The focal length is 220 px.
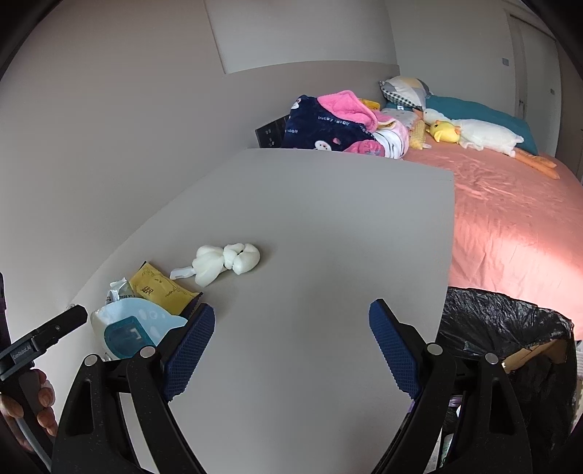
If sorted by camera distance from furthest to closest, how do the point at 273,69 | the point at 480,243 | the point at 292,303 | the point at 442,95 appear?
the point at 442,95, the point at 480,243, the point at 273,69, the point at 292,303

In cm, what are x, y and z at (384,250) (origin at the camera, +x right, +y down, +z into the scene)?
(9.8, 0.5, 22.2)

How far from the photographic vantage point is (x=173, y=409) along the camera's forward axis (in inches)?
5.40

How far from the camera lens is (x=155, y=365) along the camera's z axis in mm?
62

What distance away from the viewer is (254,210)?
323 millimetres

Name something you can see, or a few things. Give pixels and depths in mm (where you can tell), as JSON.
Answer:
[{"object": "table", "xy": [310, 219], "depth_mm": 282}, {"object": "bin", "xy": [510, 328]}, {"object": "plush duck", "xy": [481, 137]}, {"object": "pink-sheeted bed", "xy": [510, 219]}]

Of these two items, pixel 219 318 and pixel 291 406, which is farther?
pixel 219 318

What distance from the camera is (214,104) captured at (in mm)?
433

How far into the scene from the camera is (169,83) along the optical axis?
321 millimetres

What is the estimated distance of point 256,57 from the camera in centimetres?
46.1

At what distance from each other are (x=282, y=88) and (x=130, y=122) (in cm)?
47.9

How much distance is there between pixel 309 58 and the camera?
62.9 centimetres

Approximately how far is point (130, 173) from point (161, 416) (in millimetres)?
443

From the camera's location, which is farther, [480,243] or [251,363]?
[480,243]

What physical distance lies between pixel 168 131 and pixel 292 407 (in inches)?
19.53

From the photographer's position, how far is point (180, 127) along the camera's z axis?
1.270 feet

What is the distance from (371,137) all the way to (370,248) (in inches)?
16.48

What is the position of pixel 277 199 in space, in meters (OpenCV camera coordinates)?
(-0.021, -0.067, 0.330)
